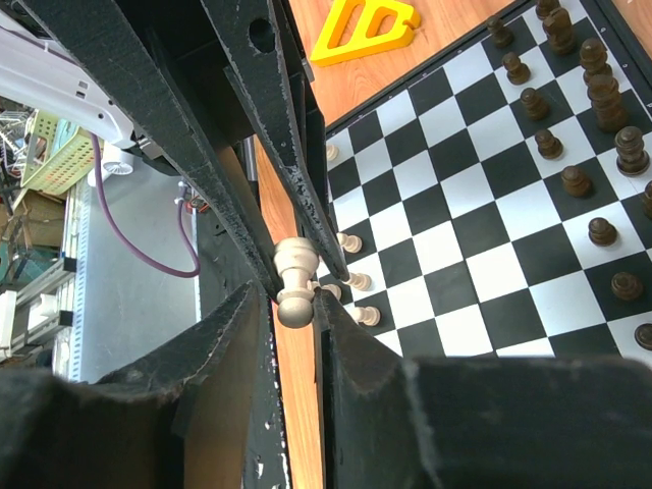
Input: Report the point-to-point distance between the spot at pixel (x=43, y=264) and the spot at pixel (x=177, y=232). [meters] Tell me briefly.
Output: Looks like 2.666 m.
Input: what depth is the spot at pixel (x=491, y=39) at
[meters] Answer in a sentence.
Output: That's 0.375 m.
Input: Guess how far the spot at pixel (x=506, y=236) is from the lens. [meters] Answer in a sentence.
Output: It's about 0.331 m away.
